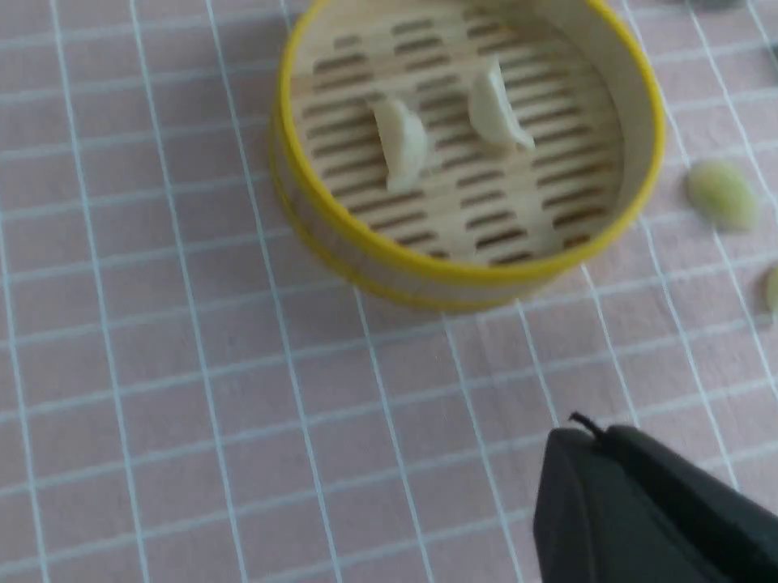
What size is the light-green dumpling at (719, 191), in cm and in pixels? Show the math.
True span ~ 5.8 cm
Edge pixels: (693, 165), (754, 225)
Span in the image = sqrt((754 - 693)**2 + (225 - 165)**2) = 86 px
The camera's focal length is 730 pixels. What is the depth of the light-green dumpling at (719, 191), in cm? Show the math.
Distance = focal length * true span / span in the image = 730 * 5.8 / 86 = 49.2 cm
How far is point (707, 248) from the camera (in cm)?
49.7
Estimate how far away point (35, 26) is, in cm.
47.8
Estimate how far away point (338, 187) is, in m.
0.43
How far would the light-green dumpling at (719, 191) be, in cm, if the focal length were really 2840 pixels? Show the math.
Distance = focal length * true span / span in the image = 2840 * 5.8 / 86 = 191.5 cm
